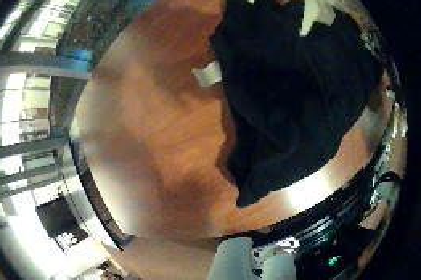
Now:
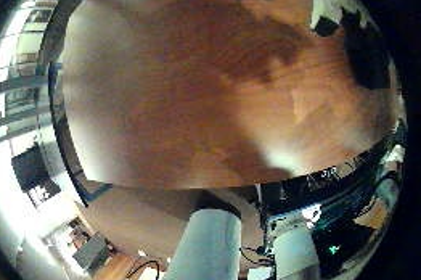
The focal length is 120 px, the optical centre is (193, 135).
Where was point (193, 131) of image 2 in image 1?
[178, 214]
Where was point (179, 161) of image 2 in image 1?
[176, 227]
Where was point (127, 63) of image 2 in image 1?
[135, 178]
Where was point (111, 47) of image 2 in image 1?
[122, 165]
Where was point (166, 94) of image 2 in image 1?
[160, 197]
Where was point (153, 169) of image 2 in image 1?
[165, 230]
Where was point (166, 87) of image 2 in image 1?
[159, 195]
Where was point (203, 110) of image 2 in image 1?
[179, 206]
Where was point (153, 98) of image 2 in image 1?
[155, 199]
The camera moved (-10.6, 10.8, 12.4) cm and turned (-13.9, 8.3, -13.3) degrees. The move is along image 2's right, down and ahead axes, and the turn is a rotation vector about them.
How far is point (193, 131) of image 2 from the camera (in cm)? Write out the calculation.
Same point in image 1: (178, 214)
Lens distortion: too large to triangulate
Depth by eye ≈ 14.4 cm
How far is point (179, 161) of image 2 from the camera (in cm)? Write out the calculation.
Same point in image 1: (176, 227)
Lens distortion: too large to triangulate
Depth by eye ≈ 16.1 cm
